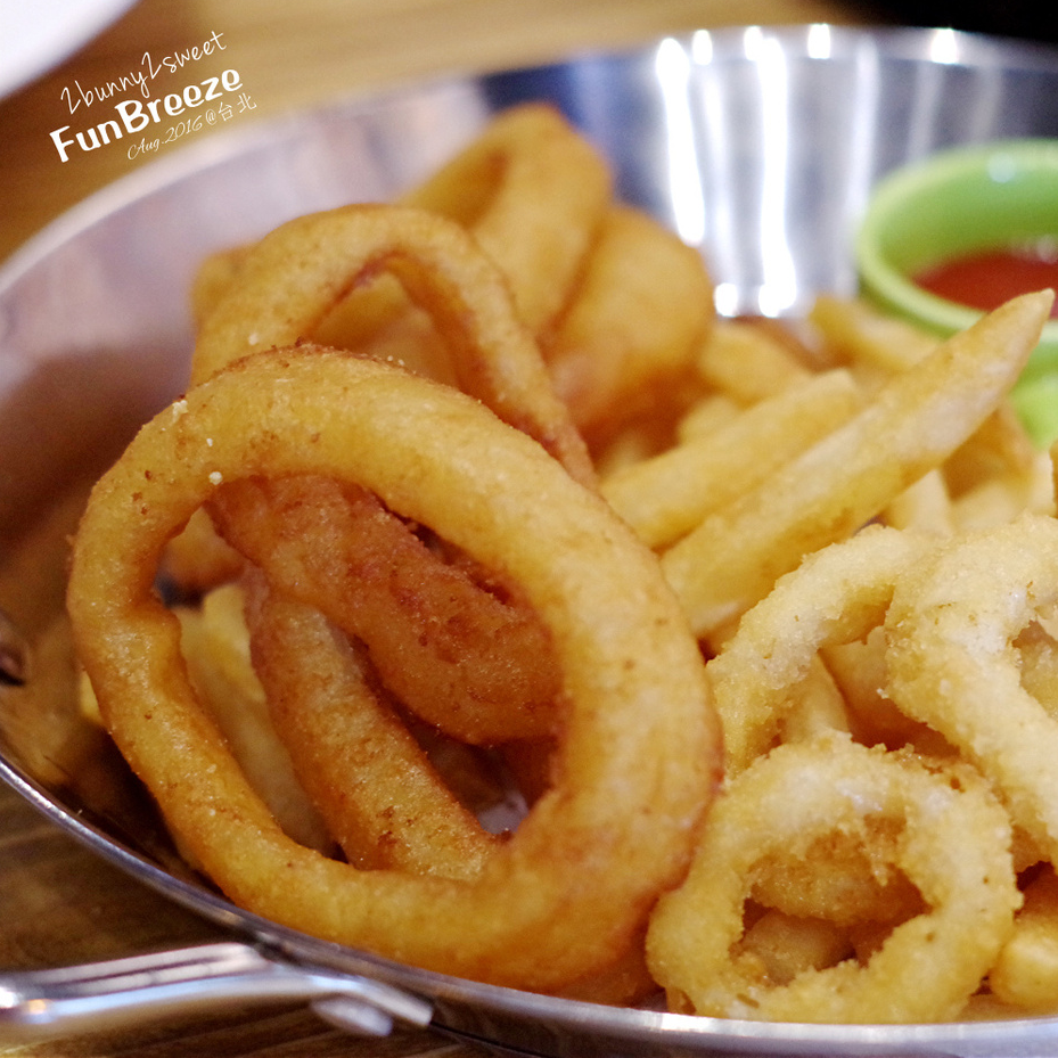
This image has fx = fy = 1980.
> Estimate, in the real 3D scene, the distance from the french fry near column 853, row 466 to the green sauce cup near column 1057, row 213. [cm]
14.4 cm
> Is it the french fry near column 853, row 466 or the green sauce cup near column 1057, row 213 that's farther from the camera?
the green sauce cup
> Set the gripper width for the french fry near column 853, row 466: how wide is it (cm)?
1.2 cm
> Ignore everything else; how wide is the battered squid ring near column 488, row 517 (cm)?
8.0 cm
